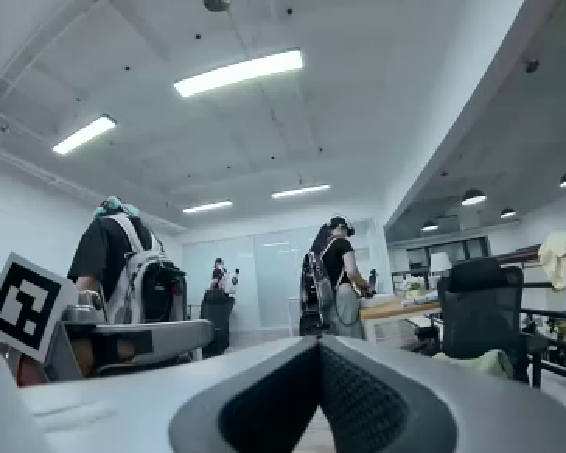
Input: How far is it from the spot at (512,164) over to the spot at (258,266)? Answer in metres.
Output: 6.819 m.
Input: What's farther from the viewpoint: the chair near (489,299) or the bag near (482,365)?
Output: The chair.
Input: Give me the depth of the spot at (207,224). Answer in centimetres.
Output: 633.8 cm.
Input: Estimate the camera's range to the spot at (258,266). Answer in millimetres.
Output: 5756 mm.
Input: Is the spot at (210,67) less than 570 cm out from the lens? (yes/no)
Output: Yes.
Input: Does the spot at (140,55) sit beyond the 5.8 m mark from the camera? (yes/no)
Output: No.
